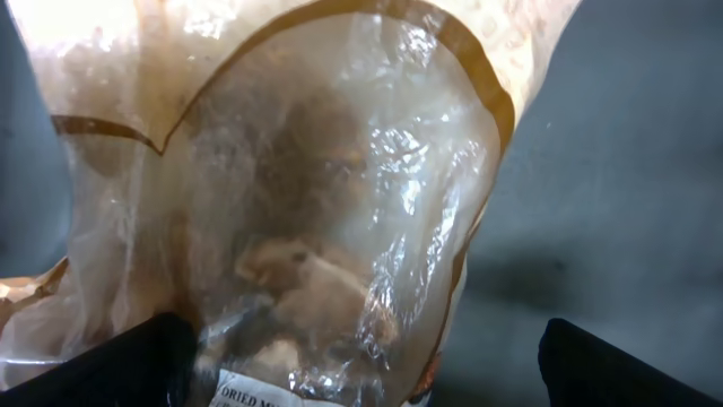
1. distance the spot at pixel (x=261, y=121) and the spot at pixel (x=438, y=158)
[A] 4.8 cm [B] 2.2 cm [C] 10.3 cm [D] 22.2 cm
A
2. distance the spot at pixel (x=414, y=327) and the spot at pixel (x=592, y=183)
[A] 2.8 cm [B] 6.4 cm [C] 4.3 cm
B
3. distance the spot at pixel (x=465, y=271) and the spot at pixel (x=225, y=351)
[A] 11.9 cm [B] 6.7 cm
B
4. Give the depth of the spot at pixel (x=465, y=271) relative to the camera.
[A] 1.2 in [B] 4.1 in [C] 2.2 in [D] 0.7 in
B
